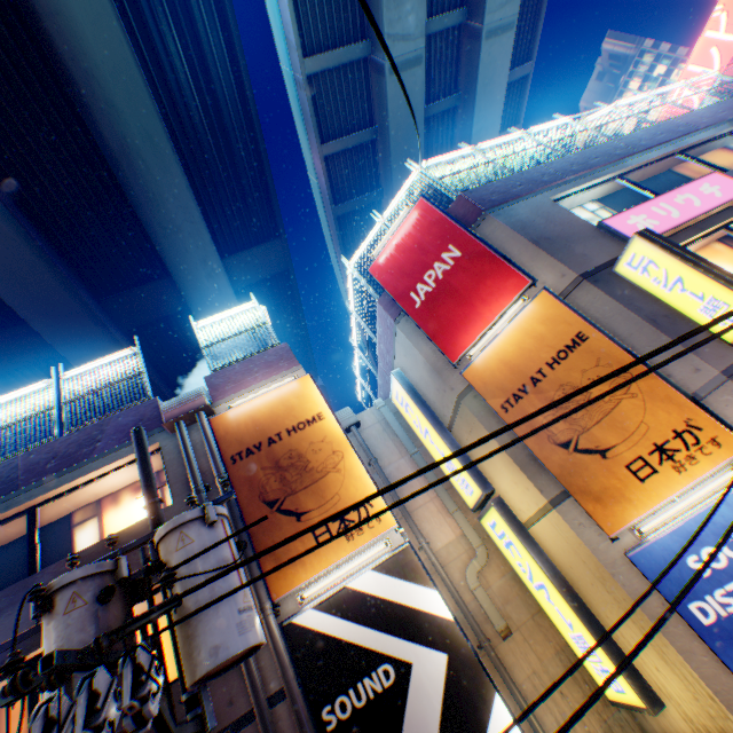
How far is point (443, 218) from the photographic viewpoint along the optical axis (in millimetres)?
9930

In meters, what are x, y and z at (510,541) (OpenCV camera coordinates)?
(3.63, 4.42, 9.27)

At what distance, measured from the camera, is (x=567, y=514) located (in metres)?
7.36

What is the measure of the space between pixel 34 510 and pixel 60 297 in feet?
44.2

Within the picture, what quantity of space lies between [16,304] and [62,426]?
1103 centimetres

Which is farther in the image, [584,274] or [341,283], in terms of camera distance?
[341,283]

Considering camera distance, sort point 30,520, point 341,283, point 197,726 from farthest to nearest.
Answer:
point 341,283, point 30,520, point 197,726

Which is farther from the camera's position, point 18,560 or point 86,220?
point 86,220

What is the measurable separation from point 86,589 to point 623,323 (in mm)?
9289

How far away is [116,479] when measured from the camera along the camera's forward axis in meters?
8.86

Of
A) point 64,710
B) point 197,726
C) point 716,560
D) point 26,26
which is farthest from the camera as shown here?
point 26,26

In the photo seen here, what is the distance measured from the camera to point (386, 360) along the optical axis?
42.1ft

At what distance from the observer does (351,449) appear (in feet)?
27.0

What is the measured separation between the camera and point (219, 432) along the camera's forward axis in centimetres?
861

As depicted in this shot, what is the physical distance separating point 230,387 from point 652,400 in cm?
922

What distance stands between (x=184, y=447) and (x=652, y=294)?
1037 cm

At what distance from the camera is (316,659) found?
6035mm

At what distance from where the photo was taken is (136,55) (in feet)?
46.9

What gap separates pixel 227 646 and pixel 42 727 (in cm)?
138

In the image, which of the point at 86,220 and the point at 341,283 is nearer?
the point at 86,220

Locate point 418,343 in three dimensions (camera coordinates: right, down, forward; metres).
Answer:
(1.45, -0.65, 10.16)

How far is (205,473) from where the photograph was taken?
26.9ft

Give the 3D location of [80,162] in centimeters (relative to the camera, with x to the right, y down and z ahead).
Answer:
(-1218, -872, 1562)
